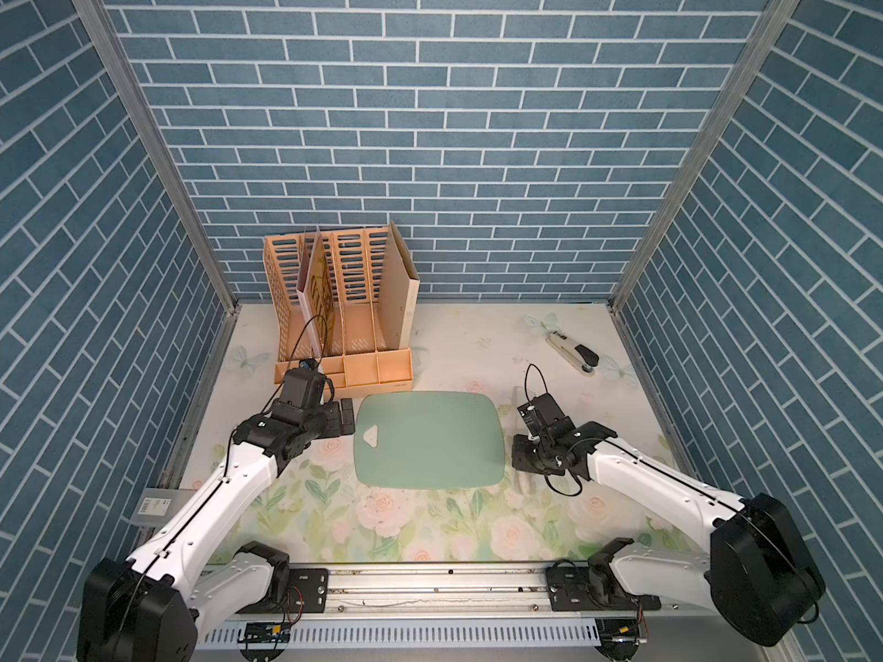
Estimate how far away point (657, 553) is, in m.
0.596
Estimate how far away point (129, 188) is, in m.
0.823
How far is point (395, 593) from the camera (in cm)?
76.7
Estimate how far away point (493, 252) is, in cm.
112.9
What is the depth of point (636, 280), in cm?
118.0
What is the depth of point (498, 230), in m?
1.074
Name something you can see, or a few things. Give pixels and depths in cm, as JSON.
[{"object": "white black stapler", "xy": [585, 359], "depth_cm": 105.3}, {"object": "peach desk file organizer", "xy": [346, 304], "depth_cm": 120.6}, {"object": "brown book in organizer", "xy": [314, 280], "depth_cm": 89.8}]
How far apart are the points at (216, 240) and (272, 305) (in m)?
0.279
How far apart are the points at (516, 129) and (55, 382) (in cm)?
98.0
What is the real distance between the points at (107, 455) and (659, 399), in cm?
126.9
